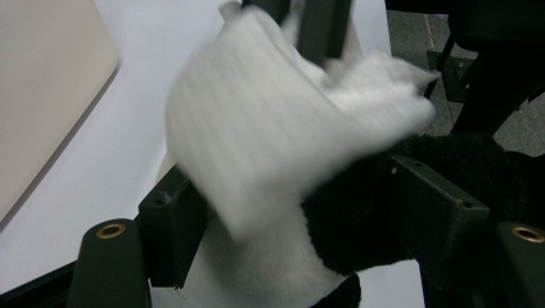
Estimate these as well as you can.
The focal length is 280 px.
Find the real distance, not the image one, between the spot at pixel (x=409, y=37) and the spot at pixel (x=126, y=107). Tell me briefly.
roughly 156.1 cm
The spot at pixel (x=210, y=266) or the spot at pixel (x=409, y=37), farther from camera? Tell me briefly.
It would be the spot at pixel (x=409, y=37).
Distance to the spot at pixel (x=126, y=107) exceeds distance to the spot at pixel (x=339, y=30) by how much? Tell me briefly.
19.8 cm, approximately.
